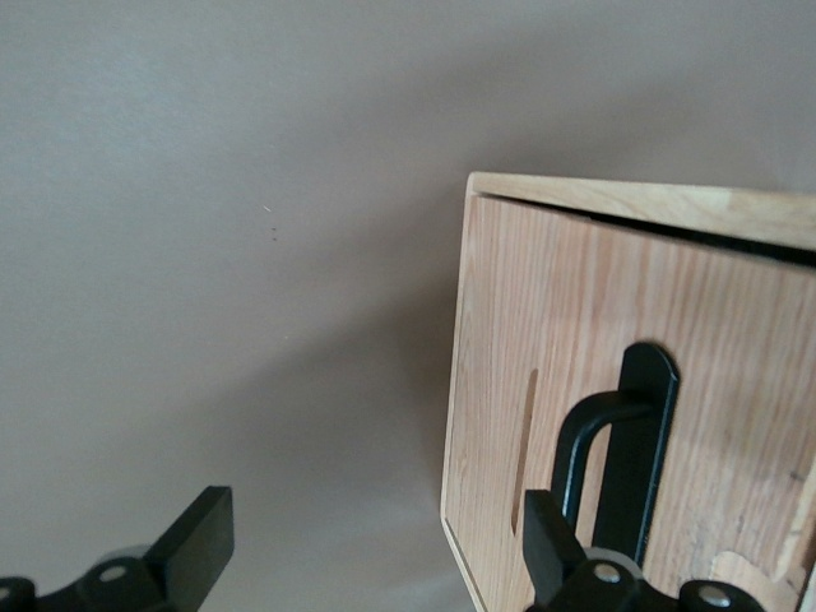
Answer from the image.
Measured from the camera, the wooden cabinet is 253mm away.
